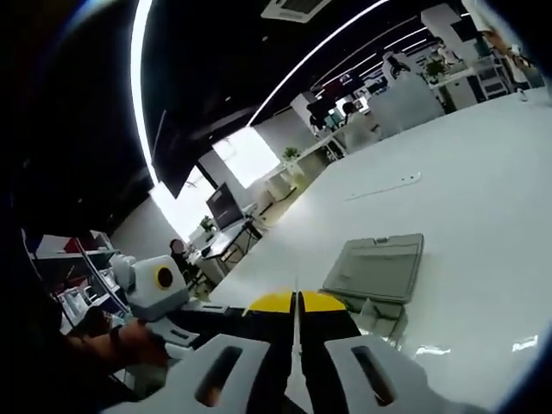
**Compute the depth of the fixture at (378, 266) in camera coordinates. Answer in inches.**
10.5 inches.

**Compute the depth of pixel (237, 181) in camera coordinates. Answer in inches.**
193.7 inches.

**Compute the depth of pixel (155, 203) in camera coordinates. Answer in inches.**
134.5 inches.

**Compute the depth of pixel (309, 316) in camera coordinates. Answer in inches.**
2.9 inches.

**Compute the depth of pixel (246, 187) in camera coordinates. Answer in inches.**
197.3 inches.

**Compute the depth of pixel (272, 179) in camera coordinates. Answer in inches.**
193.3 inches.

